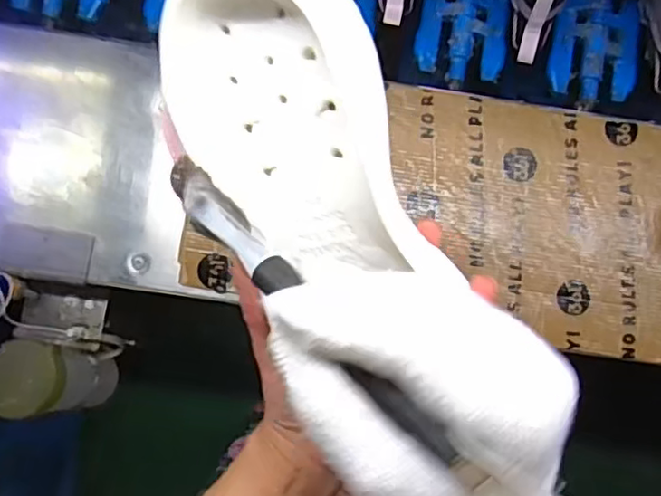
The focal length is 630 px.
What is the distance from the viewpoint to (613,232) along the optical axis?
0.582 m

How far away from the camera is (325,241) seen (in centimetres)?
28.4

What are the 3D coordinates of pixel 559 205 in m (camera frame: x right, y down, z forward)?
(0.225, -0.042, 0.589)

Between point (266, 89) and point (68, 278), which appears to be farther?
point (68, 278)

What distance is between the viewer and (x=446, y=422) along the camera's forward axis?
19.0 cm

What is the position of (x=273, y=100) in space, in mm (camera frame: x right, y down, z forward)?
(-22, -61, 267)

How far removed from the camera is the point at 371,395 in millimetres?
211

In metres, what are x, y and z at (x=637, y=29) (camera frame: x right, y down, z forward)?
(0.318, -0.226, 0.614)

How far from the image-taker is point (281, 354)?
0.220 meters

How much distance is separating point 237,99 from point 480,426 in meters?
0.166

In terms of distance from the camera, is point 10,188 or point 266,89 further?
point 10,188

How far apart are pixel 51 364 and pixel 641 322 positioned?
1.858 ft

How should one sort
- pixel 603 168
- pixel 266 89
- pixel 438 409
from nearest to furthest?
pixel 438 409, pixel 266 89, pixel 603 168

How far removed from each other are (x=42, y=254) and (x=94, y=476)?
816 millimetres

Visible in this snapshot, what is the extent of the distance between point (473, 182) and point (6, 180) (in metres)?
0.444

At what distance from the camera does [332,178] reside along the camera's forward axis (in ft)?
0.883

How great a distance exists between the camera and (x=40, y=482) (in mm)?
1216

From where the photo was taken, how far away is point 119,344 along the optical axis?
0.715 meters

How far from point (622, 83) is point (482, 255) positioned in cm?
23.8

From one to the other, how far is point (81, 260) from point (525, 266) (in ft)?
1.381

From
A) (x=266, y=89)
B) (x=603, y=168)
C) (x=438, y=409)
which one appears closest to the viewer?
(x=438, y=409)

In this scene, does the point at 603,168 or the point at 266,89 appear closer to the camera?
the point at 266,89

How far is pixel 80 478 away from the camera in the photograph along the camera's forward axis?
1271 mm
